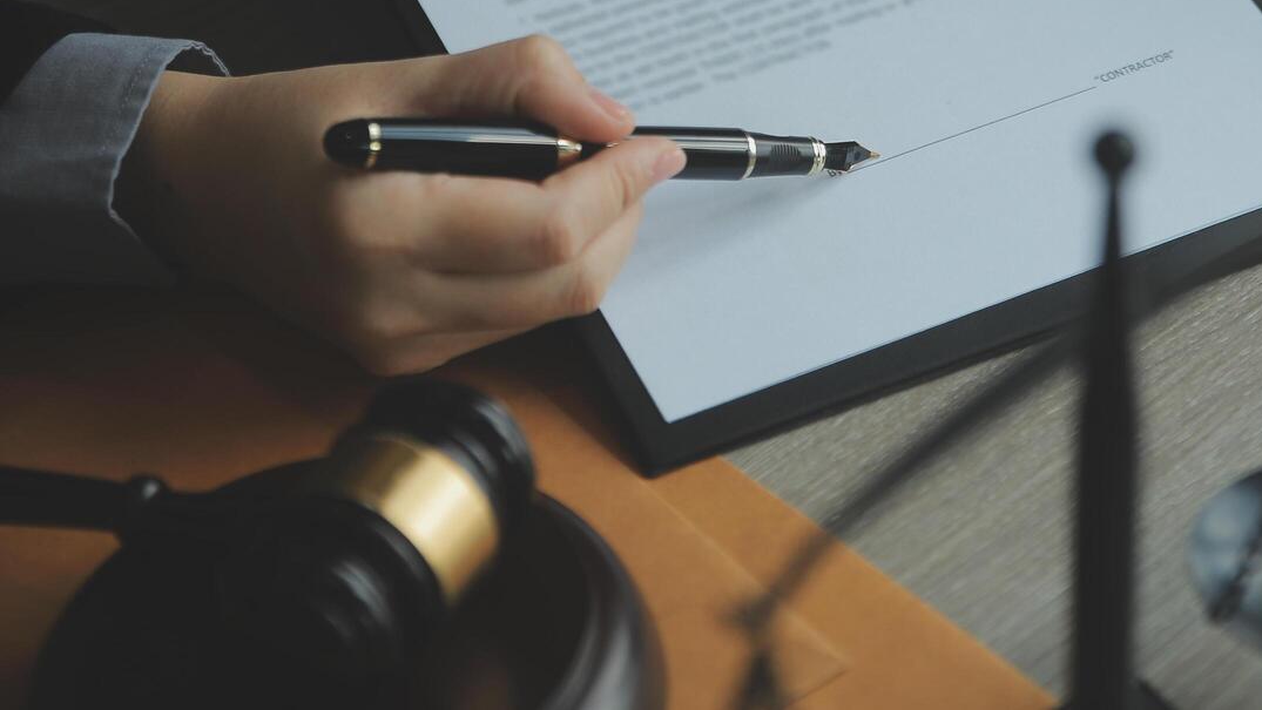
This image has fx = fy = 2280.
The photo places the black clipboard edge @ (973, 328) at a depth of 618 mm.
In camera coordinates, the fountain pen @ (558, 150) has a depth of 610 mm.
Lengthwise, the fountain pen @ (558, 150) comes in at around 147 mm.
